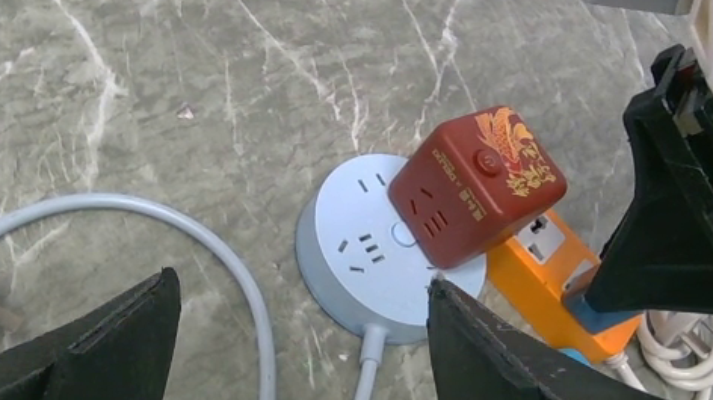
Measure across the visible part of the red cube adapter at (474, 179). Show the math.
True span ≈ 7.5 cm
Opposite edges: (408, 224), (535, 139)
Span in the image = √((535 - 408)² + (224 - 139)²) = 153 px
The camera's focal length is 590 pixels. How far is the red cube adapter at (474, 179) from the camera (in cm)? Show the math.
Depth = focal length × true span / span in the image = 590 × 7.5 / 153 = 28.9 cm
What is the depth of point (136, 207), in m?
0.288
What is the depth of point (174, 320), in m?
0.146
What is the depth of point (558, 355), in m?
0.097
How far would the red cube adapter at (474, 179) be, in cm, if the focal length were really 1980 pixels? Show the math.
Depth = focal length × true span / span in the image = 1980 × 7.5 / 153 = 97.1 cm
